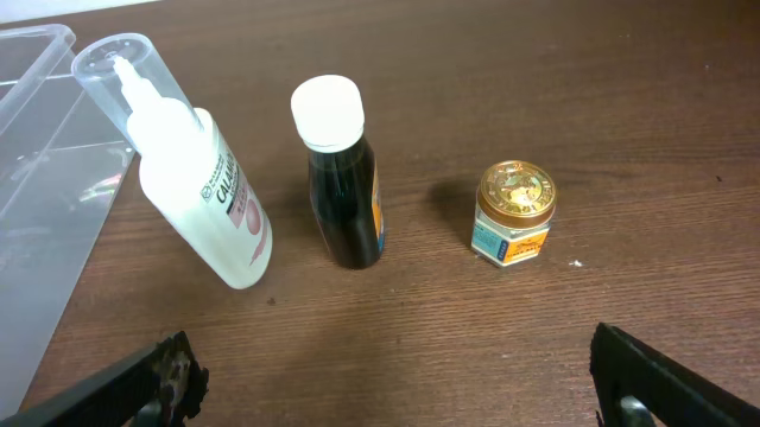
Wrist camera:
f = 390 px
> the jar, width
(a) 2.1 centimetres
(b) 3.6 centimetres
b
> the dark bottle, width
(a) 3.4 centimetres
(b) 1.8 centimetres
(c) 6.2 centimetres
a
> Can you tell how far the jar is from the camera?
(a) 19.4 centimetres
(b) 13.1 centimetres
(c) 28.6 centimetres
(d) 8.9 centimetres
a
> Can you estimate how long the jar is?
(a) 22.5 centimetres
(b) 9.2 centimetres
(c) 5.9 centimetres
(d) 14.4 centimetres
c
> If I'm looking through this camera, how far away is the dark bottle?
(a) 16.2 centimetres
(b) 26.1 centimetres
a
